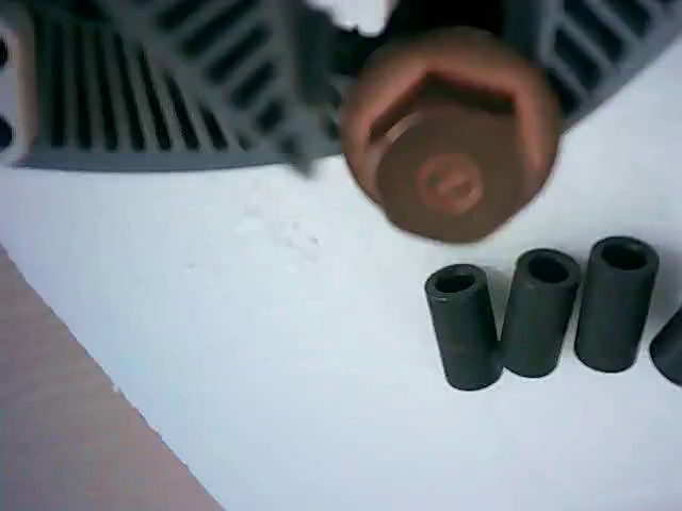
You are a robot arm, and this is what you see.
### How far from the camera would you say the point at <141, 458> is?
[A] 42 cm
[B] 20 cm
B

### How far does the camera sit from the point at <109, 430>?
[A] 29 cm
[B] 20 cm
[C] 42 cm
B

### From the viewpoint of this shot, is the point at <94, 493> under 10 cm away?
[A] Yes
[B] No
B

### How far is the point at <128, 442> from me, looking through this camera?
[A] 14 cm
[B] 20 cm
B

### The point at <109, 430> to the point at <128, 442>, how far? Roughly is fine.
1 cm.

